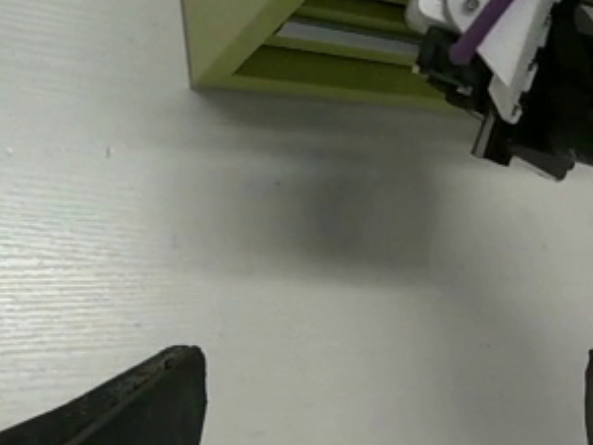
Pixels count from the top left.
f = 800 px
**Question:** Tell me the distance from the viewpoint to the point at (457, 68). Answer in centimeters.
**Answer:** 29.7 centimeters

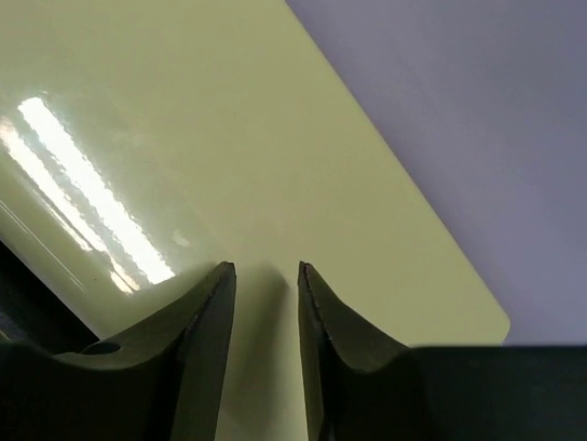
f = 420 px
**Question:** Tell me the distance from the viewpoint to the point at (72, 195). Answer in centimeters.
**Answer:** 12.9 centimeters

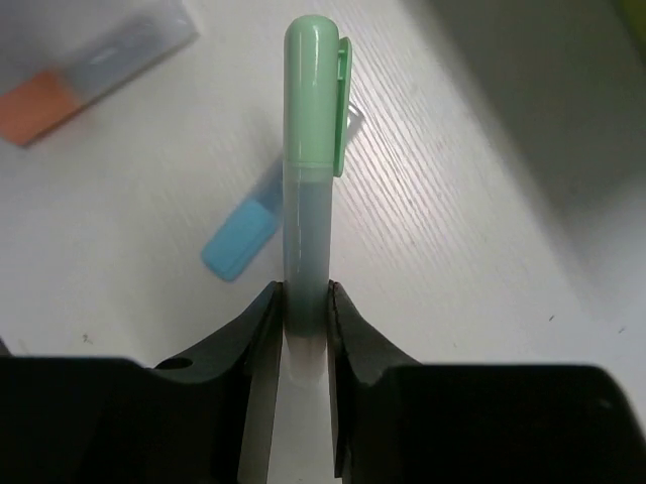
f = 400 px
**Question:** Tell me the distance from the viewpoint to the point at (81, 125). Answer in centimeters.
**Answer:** 21.9 centimeters

